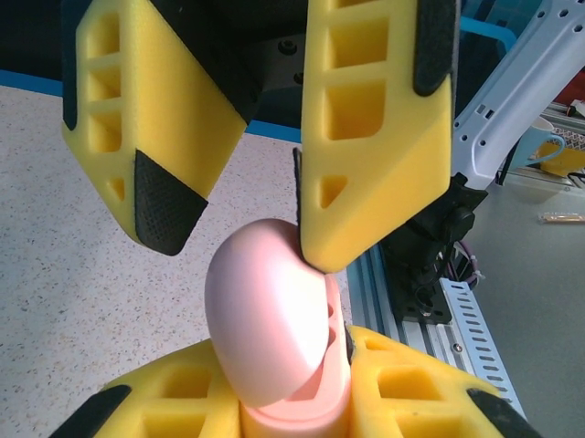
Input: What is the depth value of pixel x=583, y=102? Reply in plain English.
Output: 107.3 cm, roughly.
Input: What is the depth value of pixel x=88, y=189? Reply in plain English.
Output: 45.4 cm, roughly.
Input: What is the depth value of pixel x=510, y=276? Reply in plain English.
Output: 50.4 cm, roughly.
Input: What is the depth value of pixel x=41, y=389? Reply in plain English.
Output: 28.3 cm, roughly.
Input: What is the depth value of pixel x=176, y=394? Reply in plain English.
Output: 6.8 cm, roughly.
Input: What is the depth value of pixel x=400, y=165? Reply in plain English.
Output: 6.1 cm, roughly.
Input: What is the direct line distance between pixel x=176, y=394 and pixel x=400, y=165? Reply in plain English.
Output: Straight line: 6.0 cm.
